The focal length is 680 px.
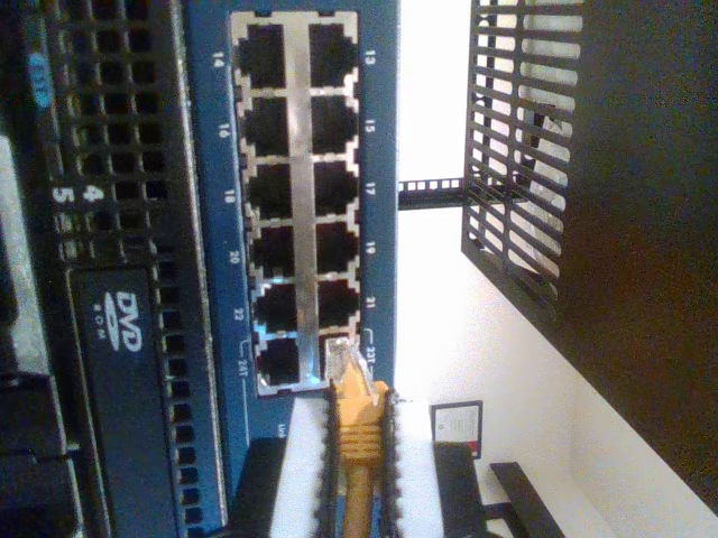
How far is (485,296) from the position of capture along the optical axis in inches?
114.53

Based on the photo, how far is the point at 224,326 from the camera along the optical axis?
15.7 centimetres

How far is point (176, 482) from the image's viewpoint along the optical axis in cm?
15.8

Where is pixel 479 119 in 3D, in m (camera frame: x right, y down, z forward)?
(0.089, -0.117, 0.546)

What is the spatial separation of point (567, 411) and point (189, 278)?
133.59 inches

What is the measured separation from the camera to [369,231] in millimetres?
158

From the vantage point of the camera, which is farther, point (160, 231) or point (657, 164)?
point (657, 164)

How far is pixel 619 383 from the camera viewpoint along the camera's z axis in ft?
1.175

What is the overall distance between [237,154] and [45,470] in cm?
8.0

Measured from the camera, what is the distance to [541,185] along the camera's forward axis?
1.426ft

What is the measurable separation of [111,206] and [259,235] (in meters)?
0.032

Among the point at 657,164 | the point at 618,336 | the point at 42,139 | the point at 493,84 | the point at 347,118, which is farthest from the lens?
the point at 493,84

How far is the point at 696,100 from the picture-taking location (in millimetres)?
283

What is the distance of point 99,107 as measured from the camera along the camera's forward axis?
0.418 feet

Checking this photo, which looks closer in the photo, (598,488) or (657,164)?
(657,164)

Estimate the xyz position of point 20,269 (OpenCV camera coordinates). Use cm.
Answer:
(-6.7, 0.1, 13.3)

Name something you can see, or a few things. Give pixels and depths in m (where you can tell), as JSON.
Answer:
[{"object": "blue switch", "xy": [213, 280], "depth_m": 0.153}, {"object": "cable", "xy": [358, 432]}]

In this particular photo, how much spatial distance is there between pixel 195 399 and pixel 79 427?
2.5 cm
